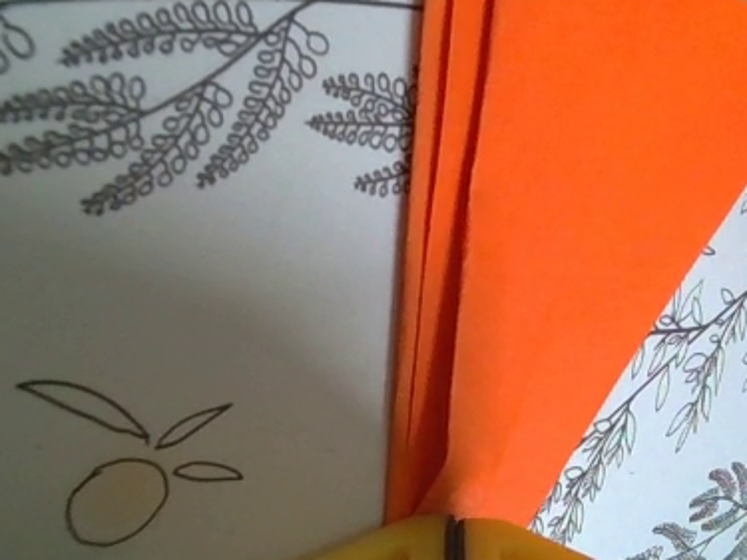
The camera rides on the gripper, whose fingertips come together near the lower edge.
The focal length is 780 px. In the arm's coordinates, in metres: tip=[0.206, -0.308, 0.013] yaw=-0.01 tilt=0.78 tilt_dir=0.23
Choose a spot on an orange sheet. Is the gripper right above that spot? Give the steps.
Orange sheet: at (604, 94)
Spot straight below the gripper: (436, 548)
Error right in the image: about 0.029 m
Error up in the image: about 0.053 m
Image right, in the arm's axes = (cos(yaw), sin(yaw)) = (cos(-0.01), sin(-0.01)) = (1.000, -0.010)
Image up, in the arm's axes = (-sin(yaw), cos(yaw)) = (0.010, 1.000)
Move = error right * image right + error up * image up = 0.029 * (1.000, -0.010) + 0.053 * (0.010, 1.000) = (0.030, 0.053) m
New position = tip + move = (0.206, -0.308) + (0.030, 0.053) = (0.236, -0.255) m
Distance to move = sqrt(0.030^2 + 0.053^2) = 0.061 m
Lined up (within 0.02 m)? 0.061 >= 0.02, so no
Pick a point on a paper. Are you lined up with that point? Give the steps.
Paper: at (104, 32)
Spot straight below the gripper: (436, 548)
Error right in the image: about -0.033 m
Error up in the image: about 0.062 m
Image right, in the arm's axes = (cos(yaw), sin(yaw)) = (cos(-0.01), sin(-0.01)) = (1.000, -0.010)
Image up, in the arm's axes = (-sin(yaw), cos(yaw)) = (0.010, 1.000)
Move = error right * image right + error up * image up = -0.033 * (1.000, -0.010) + 0.062 * (0.010, 1.000) = (-0.032, 0.062) m
New position = tip + move = (0.206, -0.308) + (-0.032, 0.062) = (0.174, -0.246) m
Distance to move = sqrt((-0.032)^2 + 0.062^2) = 0.070 m
Lined up (within 0.02 m)? 0.070 >= 0.02, so no
